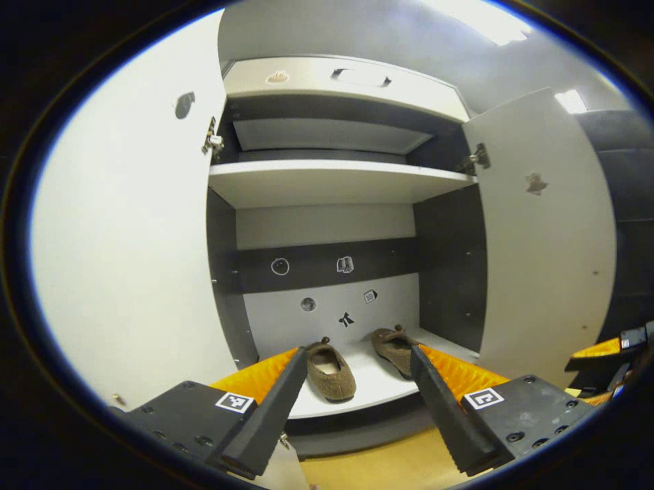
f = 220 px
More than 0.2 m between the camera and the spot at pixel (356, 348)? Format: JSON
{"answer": true}
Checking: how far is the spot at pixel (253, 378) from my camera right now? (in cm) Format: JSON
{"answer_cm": 9.9}
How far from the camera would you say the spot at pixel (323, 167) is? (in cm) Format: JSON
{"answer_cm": 29.7}
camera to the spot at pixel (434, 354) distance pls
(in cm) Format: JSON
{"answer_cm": 11.4}
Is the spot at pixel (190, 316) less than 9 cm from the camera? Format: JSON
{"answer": false}
